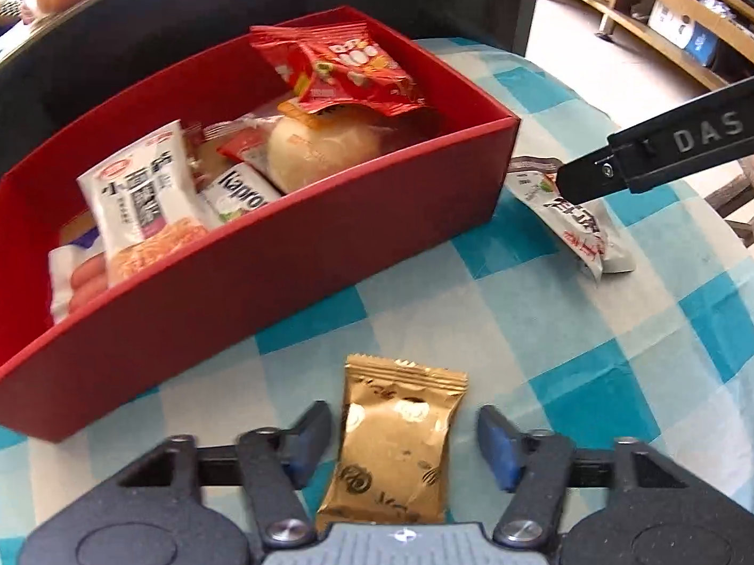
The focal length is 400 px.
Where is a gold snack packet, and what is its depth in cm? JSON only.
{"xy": [395, 451], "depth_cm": 13.6}
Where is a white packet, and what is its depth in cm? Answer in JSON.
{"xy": [576, 222], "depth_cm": 18.8}
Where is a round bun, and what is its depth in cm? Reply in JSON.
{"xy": [321, 147], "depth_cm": 16.2}
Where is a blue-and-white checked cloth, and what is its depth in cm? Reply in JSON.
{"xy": [586, 354], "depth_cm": 17.5}
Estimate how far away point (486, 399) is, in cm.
16.6
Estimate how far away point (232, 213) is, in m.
0.18
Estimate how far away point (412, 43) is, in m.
0.18
